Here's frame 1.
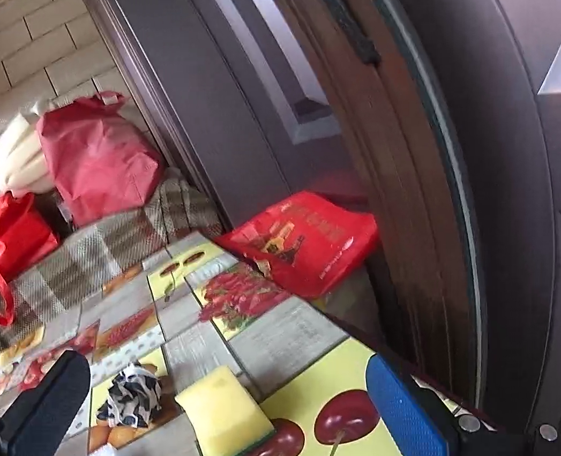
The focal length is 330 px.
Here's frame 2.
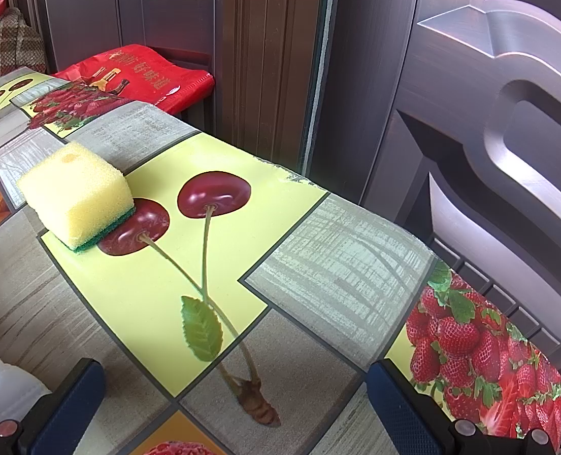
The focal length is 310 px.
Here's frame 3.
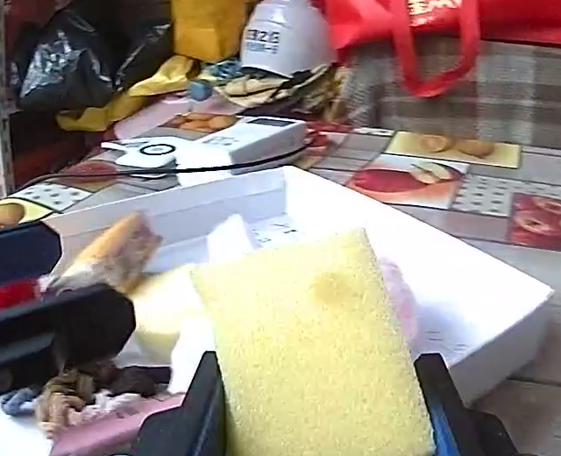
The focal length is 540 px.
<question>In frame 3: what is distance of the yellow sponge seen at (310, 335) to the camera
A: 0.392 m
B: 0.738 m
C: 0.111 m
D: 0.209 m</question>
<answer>C: 0.111 m</answer>
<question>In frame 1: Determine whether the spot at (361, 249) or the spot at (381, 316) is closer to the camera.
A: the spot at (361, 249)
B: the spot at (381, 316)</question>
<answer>A: the spot at (361, 249)</answer>
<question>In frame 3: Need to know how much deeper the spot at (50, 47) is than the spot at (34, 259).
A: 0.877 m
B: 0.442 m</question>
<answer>A: 0.877 m</answer>
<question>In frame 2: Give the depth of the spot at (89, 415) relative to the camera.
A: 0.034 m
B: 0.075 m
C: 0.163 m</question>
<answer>B: 0.075 m</answer>
